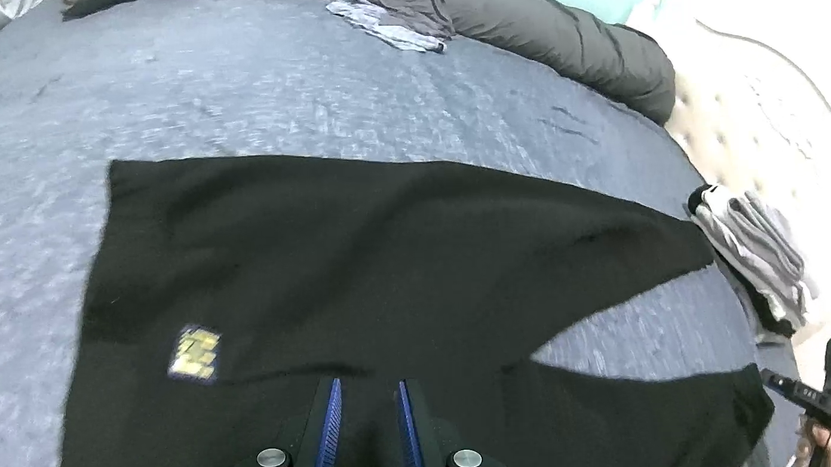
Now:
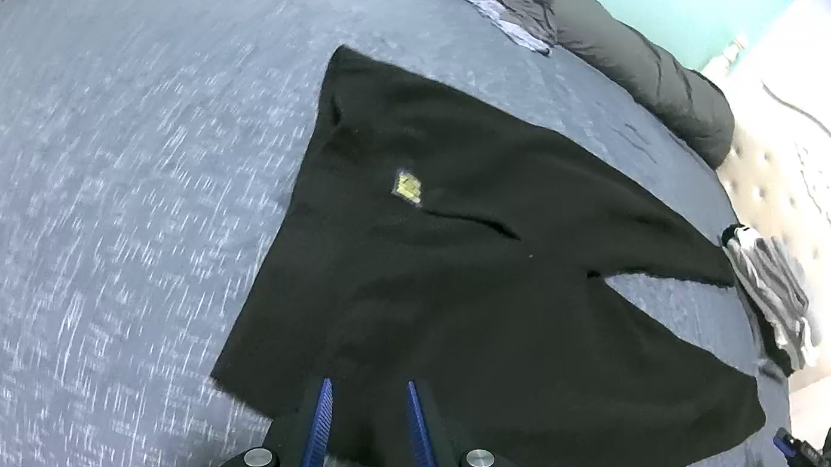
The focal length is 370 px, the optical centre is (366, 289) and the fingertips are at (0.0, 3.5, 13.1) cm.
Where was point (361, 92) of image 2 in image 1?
[136, 224]
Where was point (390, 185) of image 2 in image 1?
[166, 363]
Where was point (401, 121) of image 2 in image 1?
[193, 245]
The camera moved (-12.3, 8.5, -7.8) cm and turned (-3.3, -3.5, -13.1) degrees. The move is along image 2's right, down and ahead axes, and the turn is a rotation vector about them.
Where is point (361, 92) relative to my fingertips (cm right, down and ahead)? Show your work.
Same point in image 1: (136, 224)
Lens distortion: too large to triangulate
Depth ≈ 29.4 cm
Right of the camera ≈ -0.5 cm
Down from the camera ≈ -17.4 cm
From the fingertips = (right, down, depth) - fingertips = (-0.5, -17.4, 29.4) - (0.0, 3.5, 13.1) = (-0.5, -20.9, 16.3) cm
Is that point where the fingertips would close? no
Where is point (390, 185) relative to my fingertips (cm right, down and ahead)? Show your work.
Same point in image 1: (166, 363)
Lens distortion: too large to triangulate
Depth ≈ 27.2 cm
Right of the camera ≈ 1.8 cm
Down from the camera ≈ -7.9 cm
From the fingertips = (right, down, depth) - fingertips = (1.8, -7.9, 27.2) - (0.0, 3.5, 13.1) = (1.8, -11.4, 14.1) cm
Is that point where the fingertips would close? no
